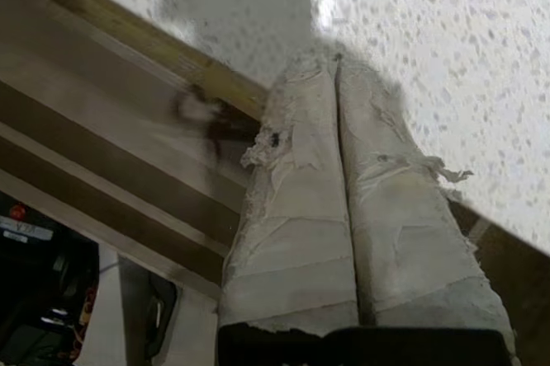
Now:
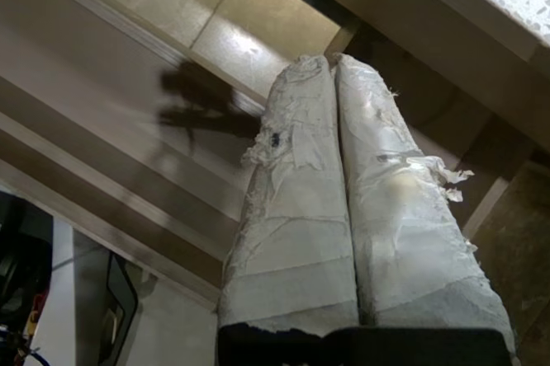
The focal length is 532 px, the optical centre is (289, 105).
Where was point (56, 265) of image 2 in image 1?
[103, 269]
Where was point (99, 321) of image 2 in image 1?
[143, 309]
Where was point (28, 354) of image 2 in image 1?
[83, 340]
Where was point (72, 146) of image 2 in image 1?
[108, 170]
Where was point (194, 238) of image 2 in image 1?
[220, 249]
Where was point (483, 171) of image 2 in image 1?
hidden
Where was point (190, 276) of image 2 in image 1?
[217, 287]
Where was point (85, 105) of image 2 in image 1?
[118, 127]
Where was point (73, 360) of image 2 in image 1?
[123, 344]
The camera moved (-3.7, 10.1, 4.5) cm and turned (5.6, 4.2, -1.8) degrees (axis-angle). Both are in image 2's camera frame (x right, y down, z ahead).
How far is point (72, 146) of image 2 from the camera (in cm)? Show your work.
In image 1: (108, 170)
Lens distortion: small
Without the rotation = (108, 170) rotated by (-5.6, -4.2, 1.8) degrees = (57, 220)
Parallax in y = 220 - 146 = 74 px
Pixels from centre = 220 - 105 = 115 px
Depth = (focal length · move down - pixels from centre · move ahead) / parallax = (532 · 10.1 - 115 · 4.5) / 74 = (5373.2 - 517.5) / 74 = 4855.7 / 74 = 65.6 cm
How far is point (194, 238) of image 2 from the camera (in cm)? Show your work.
In image 1: (220, 249)
Lens distortion: small
Without the rotation = (220, 249) rotated by (-5.6, -4.2, 1.8) degrees = (171, 306)
Parallax in y = 306 - 238 = 68 px
Pixels from centre = 306 - 105 = 201 px
Depth = (focal length · move down - pixels from centre · move ahead) / parallax = (532 · 10.1 - 201 · 4.5) / 68 = (5373.2 - 904.5) / 68 = 4468.7 / 68 = 65.7 cm
